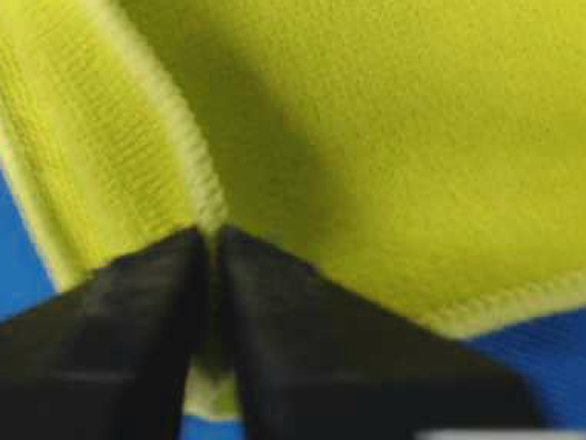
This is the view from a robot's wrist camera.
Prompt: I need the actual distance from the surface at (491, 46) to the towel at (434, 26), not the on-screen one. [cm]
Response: Approx. 1.1 cm

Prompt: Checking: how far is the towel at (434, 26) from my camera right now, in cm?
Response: Approx. 18.9 cm

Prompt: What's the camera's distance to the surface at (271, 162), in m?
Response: Approx. 0.188 m

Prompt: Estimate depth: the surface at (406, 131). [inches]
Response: Approx. 7.4 in

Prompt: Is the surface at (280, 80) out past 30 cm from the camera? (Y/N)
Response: N

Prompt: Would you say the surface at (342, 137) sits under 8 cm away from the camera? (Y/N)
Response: N

